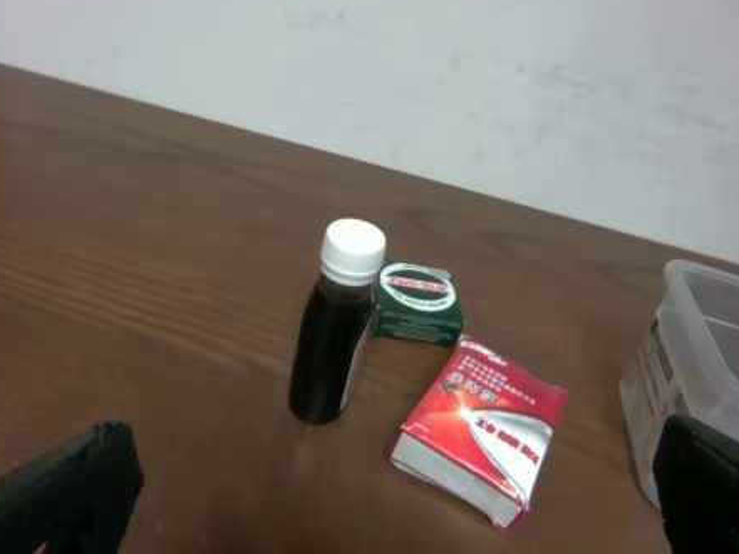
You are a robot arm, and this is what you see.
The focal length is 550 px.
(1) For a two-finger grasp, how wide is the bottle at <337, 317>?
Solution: roughly 1.4 inches
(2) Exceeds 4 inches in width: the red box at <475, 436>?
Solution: no
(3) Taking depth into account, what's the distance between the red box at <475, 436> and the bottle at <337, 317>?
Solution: roughly 3.6 inches
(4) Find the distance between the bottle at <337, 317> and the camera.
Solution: roughly 10.4 inches
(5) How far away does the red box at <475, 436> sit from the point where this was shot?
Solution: roughly 10.8 inches
